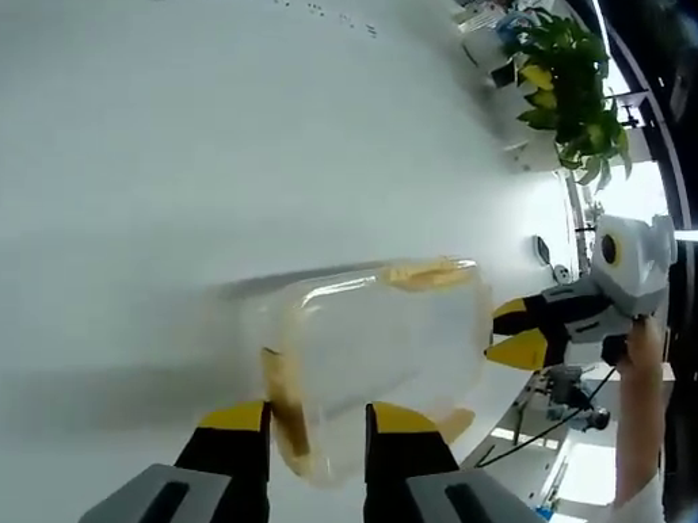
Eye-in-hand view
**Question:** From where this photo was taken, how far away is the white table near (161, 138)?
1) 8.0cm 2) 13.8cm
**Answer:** 2) 13.8cm

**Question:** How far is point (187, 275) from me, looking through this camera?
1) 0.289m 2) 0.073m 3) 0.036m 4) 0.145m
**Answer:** 4) 0.145m

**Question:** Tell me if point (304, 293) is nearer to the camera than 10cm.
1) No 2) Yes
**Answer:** 1) No

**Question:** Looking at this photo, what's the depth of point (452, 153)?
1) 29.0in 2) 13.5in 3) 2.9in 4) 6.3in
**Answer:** 2) 13.5in

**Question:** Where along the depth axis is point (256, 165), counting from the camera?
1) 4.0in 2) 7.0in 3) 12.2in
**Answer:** 2) 7.0in

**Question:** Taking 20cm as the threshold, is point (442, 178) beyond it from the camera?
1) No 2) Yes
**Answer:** 2) Yes

